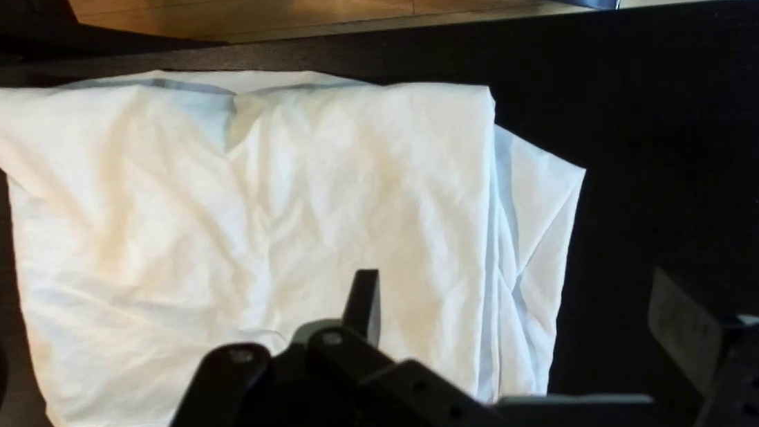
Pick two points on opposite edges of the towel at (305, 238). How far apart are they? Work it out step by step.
Real size ≈ 39.5 cm
Edges: (16, 262), (573, 216)
Size in the image = √((573 − 16)² + (262 − 216)²) = 559 px
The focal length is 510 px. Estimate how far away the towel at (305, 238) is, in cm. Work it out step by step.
Depth = focal length × real size ÷ size in the image = 510 × 39.5 ÷ 559 = 36.0 cm
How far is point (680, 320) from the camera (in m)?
0.143
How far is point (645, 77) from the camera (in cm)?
31.5
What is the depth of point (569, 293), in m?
0.356
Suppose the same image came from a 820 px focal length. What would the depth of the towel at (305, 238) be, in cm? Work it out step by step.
Depth = focal length × real size ÷ size in the image = 820 × 39.5 ÷ 559 = 57.9 cm
